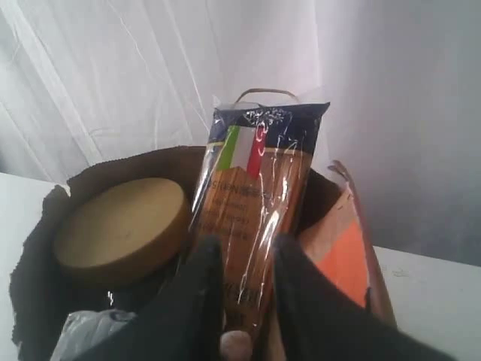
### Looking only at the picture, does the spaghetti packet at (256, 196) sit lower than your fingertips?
No

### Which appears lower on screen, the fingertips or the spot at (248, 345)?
The spot at (248, 345)

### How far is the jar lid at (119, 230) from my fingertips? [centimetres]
15.1cm

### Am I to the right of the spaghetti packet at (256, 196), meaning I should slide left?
No

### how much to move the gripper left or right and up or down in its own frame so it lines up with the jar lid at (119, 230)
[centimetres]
Left by 8.0cm, down by 5.3cm

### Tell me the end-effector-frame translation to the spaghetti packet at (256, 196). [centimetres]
Right by 1.1cm, down by 3.0cm, forward by 11.9cm

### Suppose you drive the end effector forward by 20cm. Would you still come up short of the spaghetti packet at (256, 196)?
No

